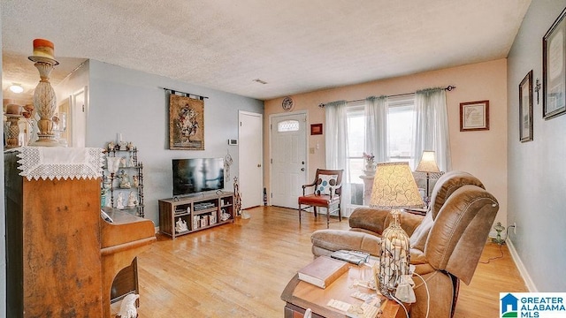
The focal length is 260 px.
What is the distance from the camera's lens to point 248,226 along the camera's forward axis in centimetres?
431

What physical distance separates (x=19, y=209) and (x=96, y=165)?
1.12 ft

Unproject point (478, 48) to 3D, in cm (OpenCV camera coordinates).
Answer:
(235, -134, 309)

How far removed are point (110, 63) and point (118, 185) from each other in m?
1.67

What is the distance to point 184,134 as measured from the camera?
4391mm

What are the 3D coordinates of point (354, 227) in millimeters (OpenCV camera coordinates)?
(736, 709, 2656)

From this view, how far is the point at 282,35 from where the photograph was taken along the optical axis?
2736mm

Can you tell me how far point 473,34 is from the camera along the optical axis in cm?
275

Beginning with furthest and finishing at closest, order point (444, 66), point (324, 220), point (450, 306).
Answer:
point (324, 220) → point (444, 66) → point (450, 306)

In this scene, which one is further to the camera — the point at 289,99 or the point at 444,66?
the point at 289,99

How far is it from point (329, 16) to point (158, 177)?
3.36 meters

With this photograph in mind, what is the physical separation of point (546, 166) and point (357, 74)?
2.75 meters

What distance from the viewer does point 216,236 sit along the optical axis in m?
3.82

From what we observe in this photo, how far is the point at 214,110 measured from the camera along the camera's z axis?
16.2 feet

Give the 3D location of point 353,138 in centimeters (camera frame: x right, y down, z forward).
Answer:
(130, -38, 475)

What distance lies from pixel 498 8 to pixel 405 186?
6.92 ft

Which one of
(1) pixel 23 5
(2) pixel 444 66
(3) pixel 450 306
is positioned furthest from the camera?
(2) pixel 444 66

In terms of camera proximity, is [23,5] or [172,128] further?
[172,128]

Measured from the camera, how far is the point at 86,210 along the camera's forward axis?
1.11 meters

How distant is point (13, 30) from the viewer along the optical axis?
2.55 meters

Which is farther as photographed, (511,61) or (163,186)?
(163,186)

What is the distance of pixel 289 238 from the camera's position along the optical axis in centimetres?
363

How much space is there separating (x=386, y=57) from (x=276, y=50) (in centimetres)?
147
